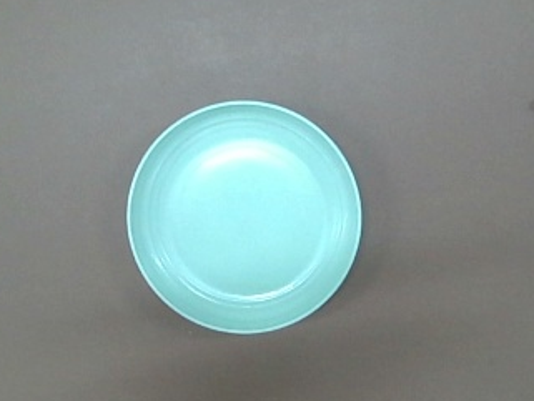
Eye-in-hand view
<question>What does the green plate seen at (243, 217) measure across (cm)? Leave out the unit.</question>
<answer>19.8</answer>
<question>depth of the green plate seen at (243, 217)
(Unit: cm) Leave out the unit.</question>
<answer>55.9</answer>
